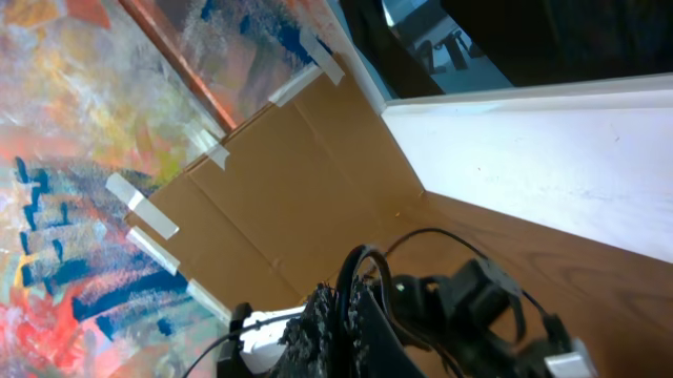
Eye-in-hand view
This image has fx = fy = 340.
**How far do you reckon the cardboard wall at 305,180 is from the surface at 613,284? Round it. Say it as you would aloud.**
Eighty-three centimetres.

**How far do you reckon the surface at 151,274 is from the surface at 243,318? Round it. Say it as you would aloud.**
Seventy-one centimetres.

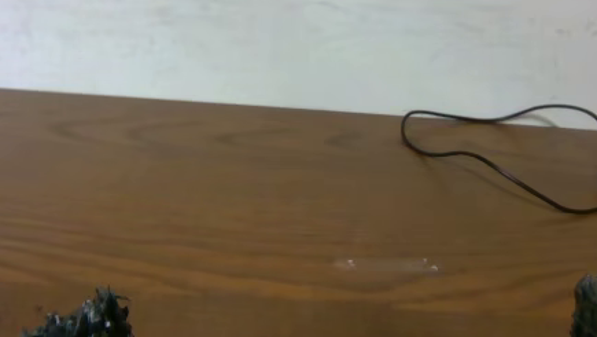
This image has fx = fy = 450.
**How far do you reckon the surface at 183,102 is from the surface at 489,157? Round it. Say it as you would aloud.**
Forty-two centimetres.

**How far do you reckon the surface at 109,59 is from the surface at 430,65? Round it. Say it as you would aloud.**
Forty-three centimetres.

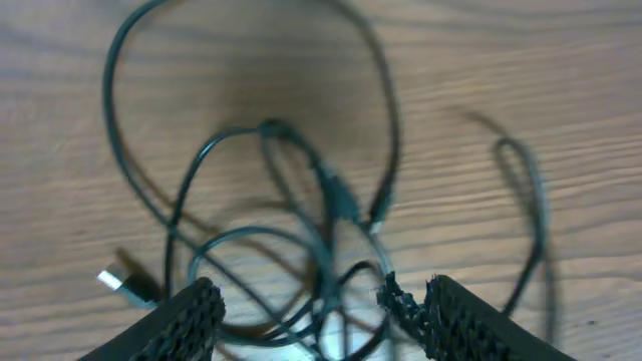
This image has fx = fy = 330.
**How far do you reckon the surface at 29,194 is from the silver plug at 118,283? Round it. Say it as you would aloud.**
Seven centimetres.

**How far do you reckon the surface at 208,240 is from the surface at 513,283? Round it. Say it as you would aloud.**
Twenty-one centimetres.

